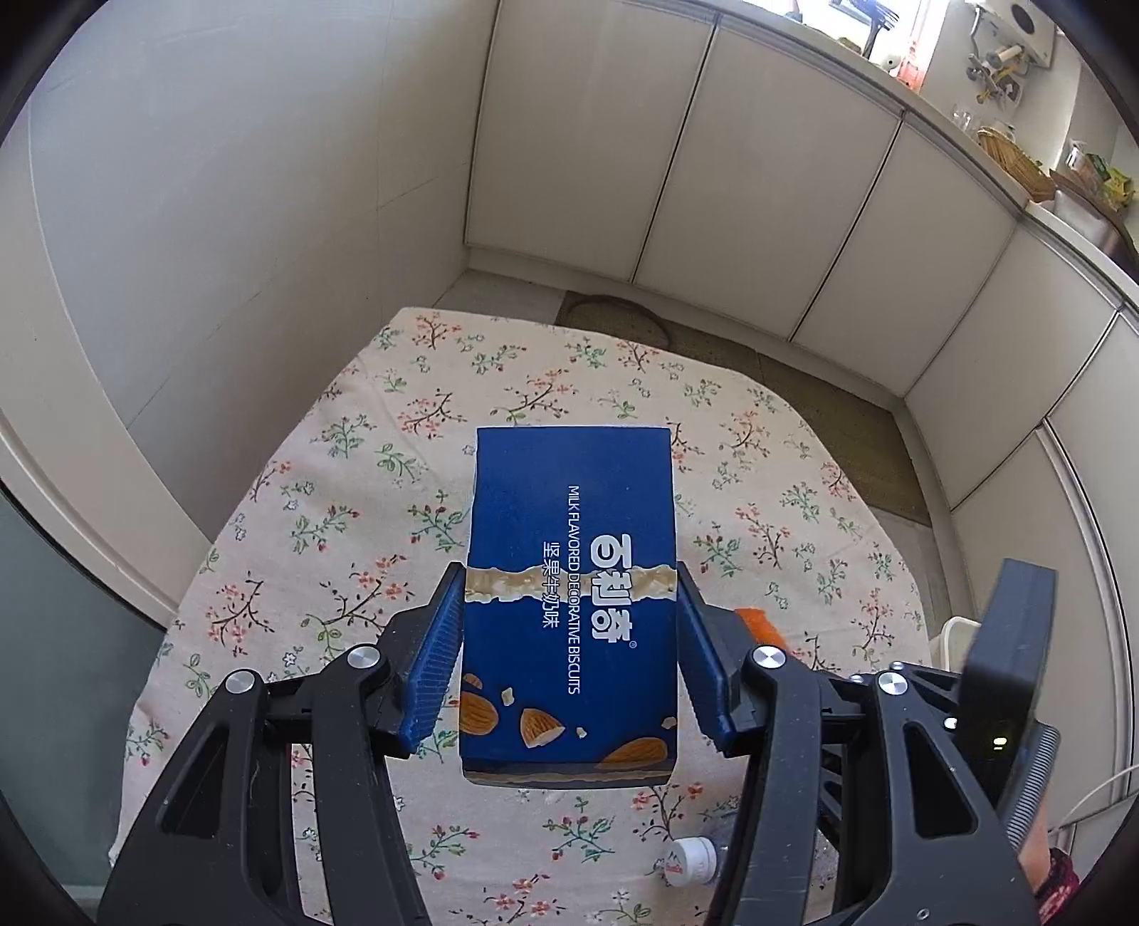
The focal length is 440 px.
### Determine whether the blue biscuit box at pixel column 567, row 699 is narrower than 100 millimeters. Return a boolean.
true

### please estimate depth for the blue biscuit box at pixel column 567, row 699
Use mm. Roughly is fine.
96 millimeters

